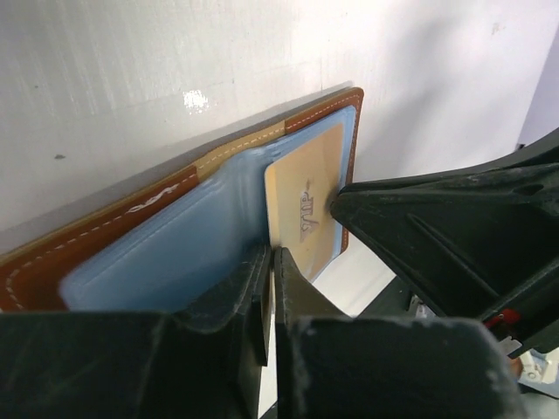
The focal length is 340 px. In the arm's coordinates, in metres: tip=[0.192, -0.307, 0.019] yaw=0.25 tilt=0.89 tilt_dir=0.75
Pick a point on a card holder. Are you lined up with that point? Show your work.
Card holder: at (190, 244)
Where the gripper would land if it went straight down: (254, 239)
Error right in the picture ≈ -0.037 m
Error up in the picture ≈ 0.020 m
Picture right, in the arm's axes = (cos(yaw), sin(yaw)) = (cos(0.25), sin(0.25)) = (0.969, 0.247)
Picture up, in the arm's axes = (-sin(yaw), cos(yaw)) = (-0.247, 0.969)
Move = error right × picture right + error up × picture up = -0.037 × (0.969, 0.247) + 0.020 × (-0.247, 0.969) = (-0.041, 0.010) m
New position = tip + move = (0.192, -0.307) + (-0.041, 0.010) = (0.151, -0.297) m
Distance to move = √((-0.041)² + 0.010²) = 0.042 m
Lined up (within 0.02 m)? 0.042 ≥ 0.02, so no
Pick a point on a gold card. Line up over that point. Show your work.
Gold card: at (301, 181)
Where the gripper would land if it went straight down: (254, 239)
Error right in the picture ≈ 0.020 m
Error up in the picture ≈ 0.025 m
Picture right, in the arm's axes = (cos(yaw), sin(yaw)) = (cos(0.25), sin(0.25)) = (0.969, 0.247)
Picture up, in the arm's axes = (-sin(yaw), cos(yaw)) = (-0.247, 0.969)
Move = error right × picture right + error up × picture up = 0.020 × (0.969, 0.247) + 0.025 × (-0.247, 0.969) = (0.013, 0.029) m
New position = tip + move = (0.192, -0.307) + (0.013, 0.029) = (0.205, -0.278) m
Distance to move = √(0.013² + 0.029²) = 0.032 m
Lined up before the move (within 0.02 m)? 0.032 ≥ 0.02, so no
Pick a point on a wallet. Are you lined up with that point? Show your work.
Wallet: at (119, 259)
Where the gripper would land if it went straight down: (254, 239)
Error right in the picture ≈ -0.061 m
Error up in the picture ≈ 0.027 m (measured in the arm's xy plane; from this camera angle, the point appears below the landing spot)
Picture right, in the arm's axes = (cos(yaw), sin(yaw)) = (cos(0.25), sin(0.25)) = (0.969, 0.247)
Picture up, in the arm's axes = (-sin(yaw), cos(yaw)) = (-0.247, 0.969)
Move = error right × picture right + error up × picture up = -0.061 × (0.969, 0.247) + 0.027 × (-0.247, 0.969) = (-0.066, 0.011) m
New position = tip + move = (0.192, -0.307) + (-0.066, 0.011) = (0.126, -0.296) m
Distance to move = √((-0.066)² + 0.011²) = 0.067 m
Lined up (within 0.02 m)? 0.067 ≥ 0.02, so no
